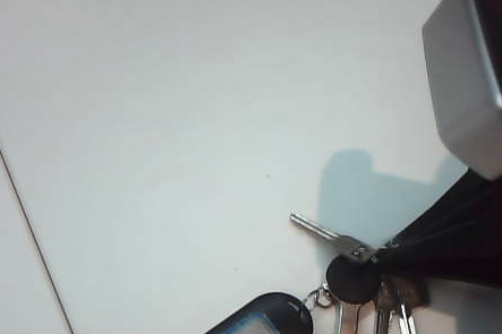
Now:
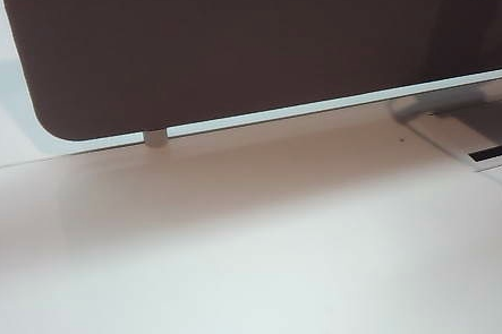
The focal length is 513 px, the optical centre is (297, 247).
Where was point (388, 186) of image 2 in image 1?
out of view
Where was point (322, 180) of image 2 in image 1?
out of view
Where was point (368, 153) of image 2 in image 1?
out of view
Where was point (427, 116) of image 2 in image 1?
out of view
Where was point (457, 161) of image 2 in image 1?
out of view
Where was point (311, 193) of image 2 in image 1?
out of view
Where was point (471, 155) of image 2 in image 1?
out of view
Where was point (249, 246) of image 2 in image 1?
out of view
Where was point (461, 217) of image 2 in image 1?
out of view
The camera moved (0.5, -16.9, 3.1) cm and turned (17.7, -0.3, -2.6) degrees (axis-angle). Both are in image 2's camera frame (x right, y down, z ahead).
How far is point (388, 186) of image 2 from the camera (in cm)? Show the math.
Same point in image 1: out of view, so can't triangulate
Depth ≈ 52.8 cm
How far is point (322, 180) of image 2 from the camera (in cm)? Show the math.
Same point in image 1: out of view, so can't triangulate
Depth ≈ 52.0 cm
